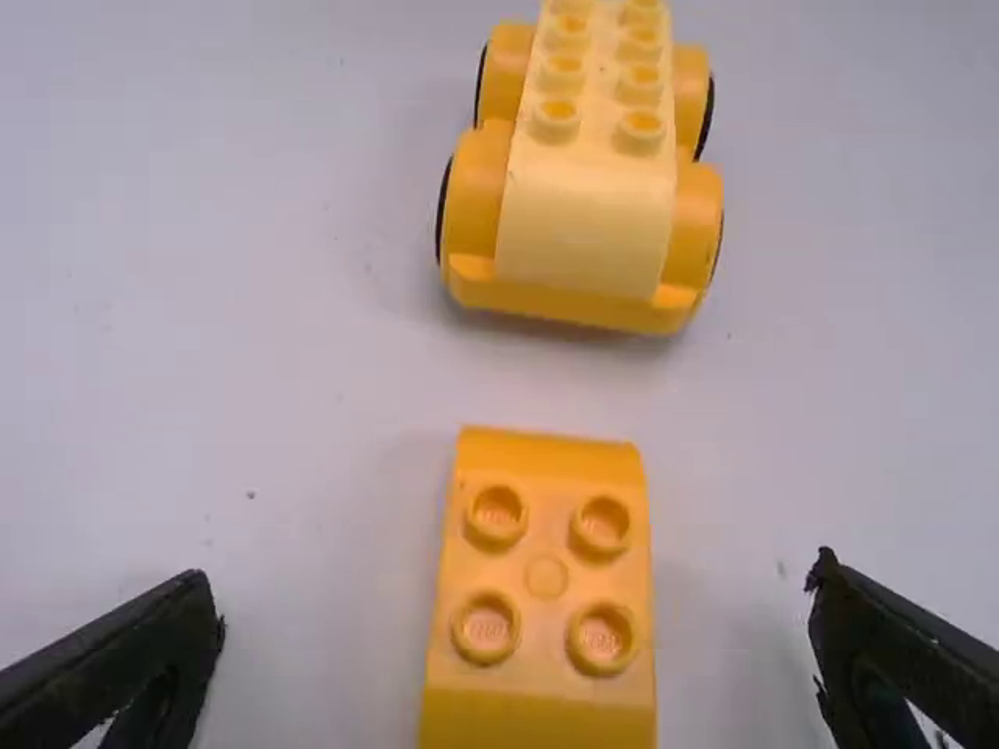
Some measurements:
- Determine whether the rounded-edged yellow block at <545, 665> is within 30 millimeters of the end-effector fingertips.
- Yes.
